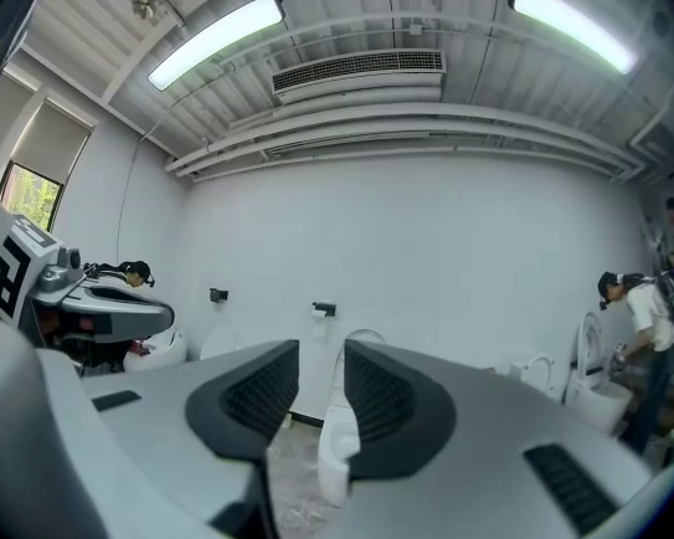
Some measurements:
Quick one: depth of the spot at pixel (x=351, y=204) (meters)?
1.56 meters
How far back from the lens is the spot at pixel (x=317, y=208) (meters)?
1.62 meters
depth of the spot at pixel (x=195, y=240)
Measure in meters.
1.93 meters
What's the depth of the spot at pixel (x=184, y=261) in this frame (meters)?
1.93 meters
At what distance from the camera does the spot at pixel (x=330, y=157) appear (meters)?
1.57 meters
